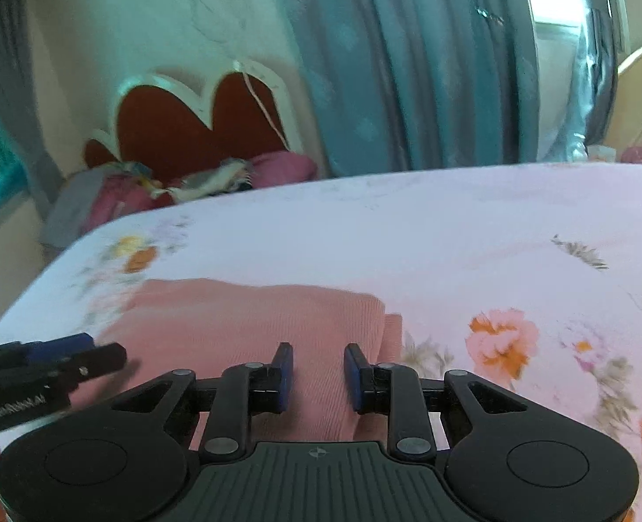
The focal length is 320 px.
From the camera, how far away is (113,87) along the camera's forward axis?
131.5 cm

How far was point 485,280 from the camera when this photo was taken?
0.231 meters

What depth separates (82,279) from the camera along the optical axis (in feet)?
1.316

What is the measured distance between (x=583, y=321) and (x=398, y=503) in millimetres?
216

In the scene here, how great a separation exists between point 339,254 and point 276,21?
3.931ft

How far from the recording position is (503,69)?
2.800ft

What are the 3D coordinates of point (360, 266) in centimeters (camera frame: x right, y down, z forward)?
(3.4, 0.4, 28.2)

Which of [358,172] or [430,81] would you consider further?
[358,172]

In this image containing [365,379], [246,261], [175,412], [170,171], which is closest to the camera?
[175,412]

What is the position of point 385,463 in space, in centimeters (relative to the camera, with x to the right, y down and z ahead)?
(1.2, 3.7, 5.2)

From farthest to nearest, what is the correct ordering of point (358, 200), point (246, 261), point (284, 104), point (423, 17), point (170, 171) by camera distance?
point (170, 171) → point (284, 104) → point (423, 17) → point (358, 200) → point (246, 261)

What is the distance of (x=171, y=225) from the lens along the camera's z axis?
1.501ft

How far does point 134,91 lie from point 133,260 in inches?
53.48

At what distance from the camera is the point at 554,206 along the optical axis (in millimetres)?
277

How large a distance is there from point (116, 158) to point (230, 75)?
87.3cm

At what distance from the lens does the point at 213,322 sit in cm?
20.5

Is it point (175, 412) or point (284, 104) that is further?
point (284, 104)

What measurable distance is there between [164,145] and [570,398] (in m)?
1.687

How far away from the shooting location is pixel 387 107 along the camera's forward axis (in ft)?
3.523

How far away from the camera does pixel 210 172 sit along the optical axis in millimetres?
1352

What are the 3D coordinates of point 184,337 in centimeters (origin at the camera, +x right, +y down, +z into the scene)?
(-9.1, 5.1, 20.0)

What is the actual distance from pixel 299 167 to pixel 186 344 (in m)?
1.158

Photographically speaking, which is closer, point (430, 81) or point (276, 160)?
point (430, 81)
